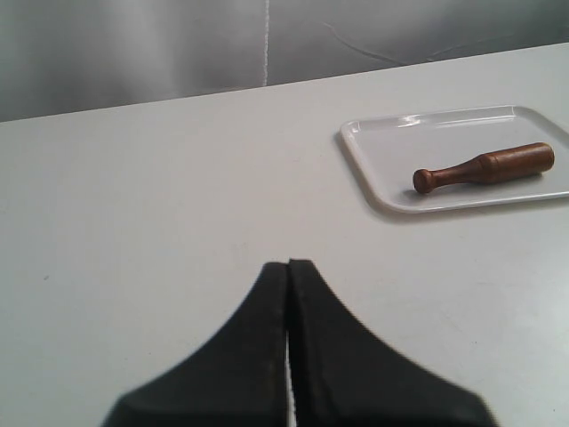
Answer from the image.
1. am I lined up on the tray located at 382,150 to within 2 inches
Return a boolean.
false
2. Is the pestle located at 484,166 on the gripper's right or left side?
right
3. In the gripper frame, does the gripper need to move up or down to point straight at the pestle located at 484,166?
down
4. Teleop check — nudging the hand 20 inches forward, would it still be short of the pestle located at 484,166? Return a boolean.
false
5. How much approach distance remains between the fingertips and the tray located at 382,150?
roughly 36.0 centimeters
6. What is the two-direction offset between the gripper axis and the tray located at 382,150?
right by 10.6 centimeters, down by 5.1 centimeters
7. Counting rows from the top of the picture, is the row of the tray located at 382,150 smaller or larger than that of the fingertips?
smaller
